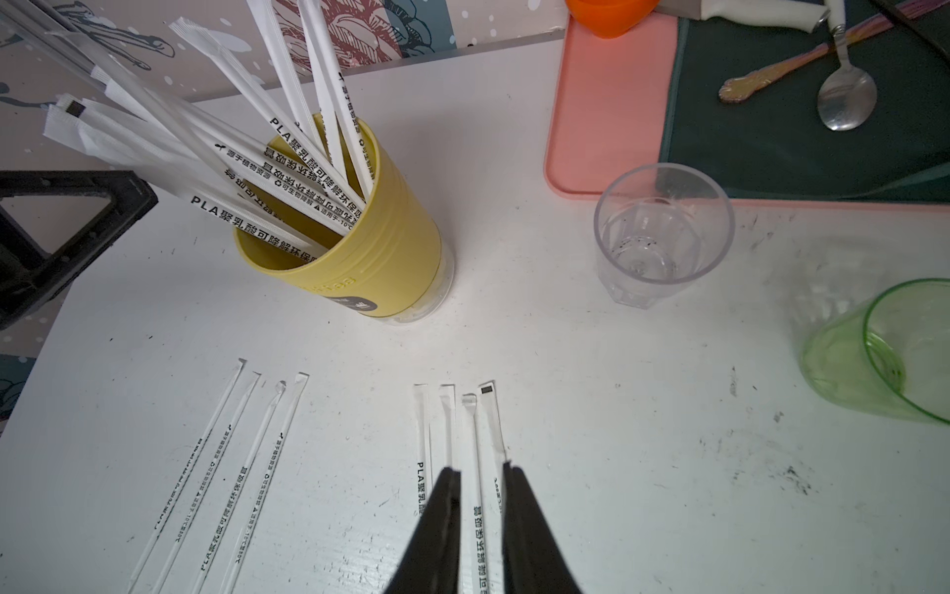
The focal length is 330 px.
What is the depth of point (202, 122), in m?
0.210
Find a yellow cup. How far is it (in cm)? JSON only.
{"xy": [384, 271], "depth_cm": 24.2}
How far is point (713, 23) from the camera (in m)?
0.347
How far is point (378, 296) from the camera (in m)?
0.262
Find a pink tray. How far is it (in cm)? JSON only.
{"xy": [608, 116], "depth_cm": 35.4}
